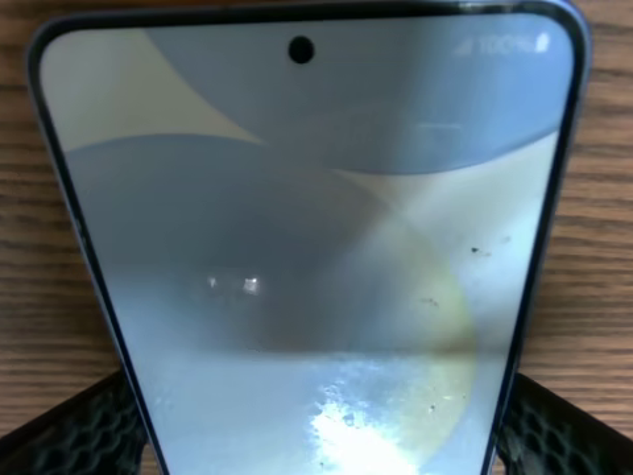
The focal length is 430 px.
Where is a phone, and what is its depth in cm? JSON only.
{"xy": [310, 151], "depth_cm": 5.8}
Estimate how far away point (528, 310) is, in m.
0.072
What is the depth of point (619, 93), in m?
0.068
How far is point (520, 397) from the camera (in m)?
0.084
